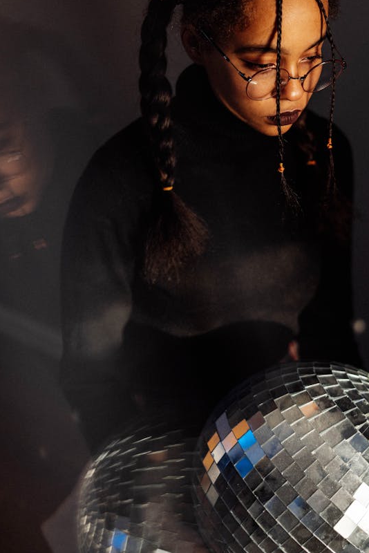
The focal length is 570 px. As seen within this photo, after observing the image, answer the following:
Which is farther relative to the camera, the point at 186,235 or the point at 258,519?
the point at 186,235

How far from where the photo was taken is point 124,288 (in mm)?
836

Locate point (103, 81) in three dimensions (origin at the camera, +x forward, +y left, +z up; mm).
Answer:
(745, 106, 256)

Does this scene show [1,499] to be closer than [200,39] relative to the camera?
No

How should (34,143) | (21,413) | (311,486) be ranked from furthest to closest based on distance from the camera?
(21,413) > (34,143) > (311,486)

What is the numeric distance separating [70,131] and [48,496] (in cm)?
81

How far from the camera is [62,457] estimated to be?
114 centimetres

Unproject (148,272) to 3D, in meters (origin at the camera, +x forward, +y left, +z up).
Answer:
(0.83, 0.05, 0.01)

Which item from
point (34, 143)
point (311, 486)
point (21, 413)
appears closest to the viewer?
point (311, 486)

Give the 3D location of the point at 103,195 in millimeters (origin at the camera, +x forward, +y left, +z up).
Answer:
(773, 109, 108)

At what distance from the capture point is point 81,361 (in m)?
0.88

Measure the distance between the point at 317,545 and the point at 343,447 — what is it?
4.2 inches

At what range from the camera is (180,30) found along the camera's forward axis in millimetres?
668

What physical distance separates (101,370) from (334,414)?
390 mm

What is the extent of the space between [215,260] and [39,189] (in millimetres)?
267

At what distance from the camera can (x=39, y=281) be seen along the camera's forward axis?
0.87 m

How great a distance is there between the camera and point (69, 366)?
2.91 ft

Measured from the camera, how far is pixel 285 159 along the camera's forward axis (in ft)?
2.70

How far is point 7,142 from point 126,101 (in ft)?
0.53

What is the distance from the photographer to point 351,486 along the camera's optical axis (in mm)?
619

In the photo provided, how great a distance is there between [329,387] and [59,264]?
1.37ft

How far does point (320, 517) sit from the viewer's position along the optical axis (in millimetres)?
621

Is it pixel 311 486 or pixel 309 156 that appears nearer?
pixel 311 486
